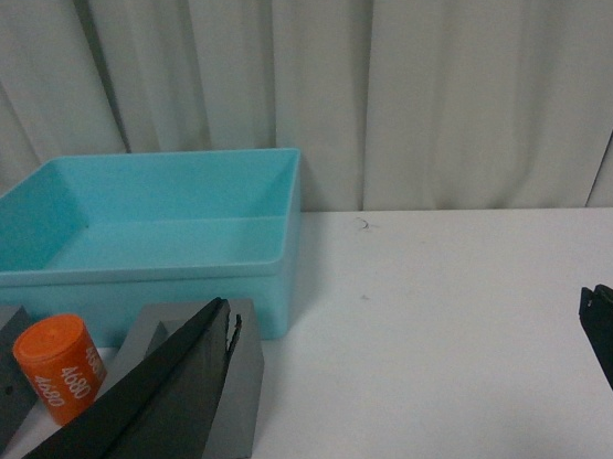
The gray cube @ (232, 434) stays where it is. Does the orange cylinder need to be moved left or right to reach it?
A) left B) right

B

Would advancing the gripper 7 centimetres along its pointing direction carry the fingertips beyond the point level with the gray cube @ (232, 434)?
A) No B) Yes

A

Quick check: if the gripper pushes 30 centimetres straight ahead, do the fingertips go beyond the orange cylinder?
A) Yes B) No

A

